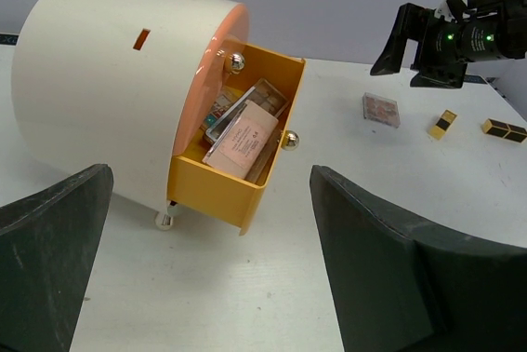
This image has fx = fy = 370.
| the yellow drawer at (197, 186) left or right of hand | left |
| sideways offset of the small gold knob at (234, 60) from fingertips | 0.6 inches to the right |
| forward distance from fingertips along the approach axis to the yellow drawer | 3.6 inches |
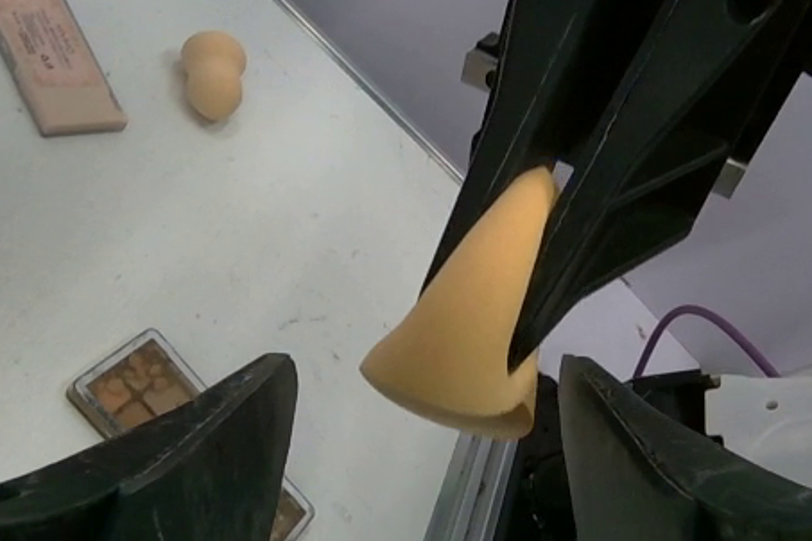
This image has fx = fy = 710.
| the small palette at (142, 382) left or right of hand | left |
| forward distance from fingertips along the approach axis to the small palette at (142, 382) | 3.9 inches |
